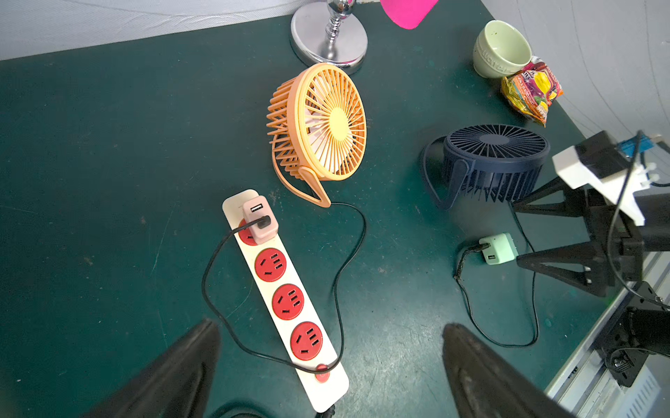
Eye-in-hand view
In a horizontally flipped copy of this image, which side of the plug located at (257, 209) would the dark blue fan be on, left or right? left
A stop to keep the power strip from being shoved away by the gripper should go on which side of the power strip, right or left, in the camera's view? left
In a horizontally flipped copy of this photo, is the dark blue fan to the right or left of the plug? left
